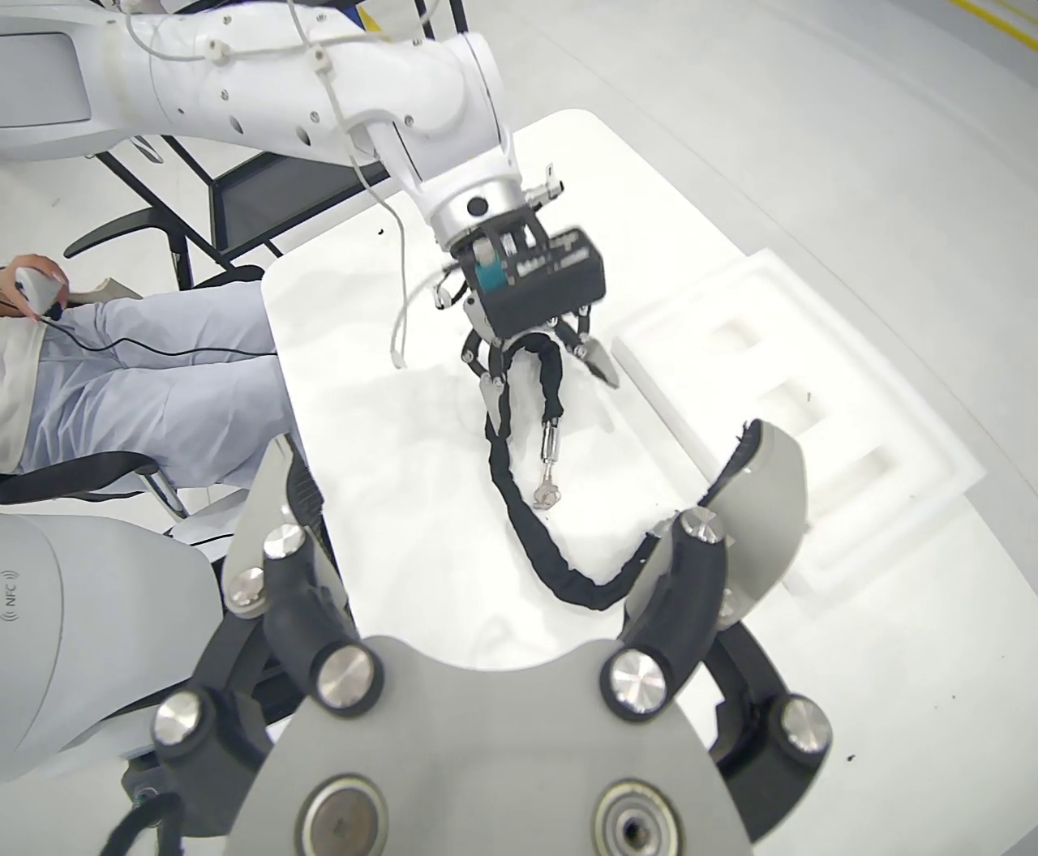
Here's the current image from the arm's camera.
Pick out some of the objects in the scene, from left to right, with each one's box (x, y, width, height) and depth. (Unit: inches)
1. black office chair: [64, 200, 200, 91], 29.9 in
2. white foam tray: [612, 250, 372, 341], 15.9 in

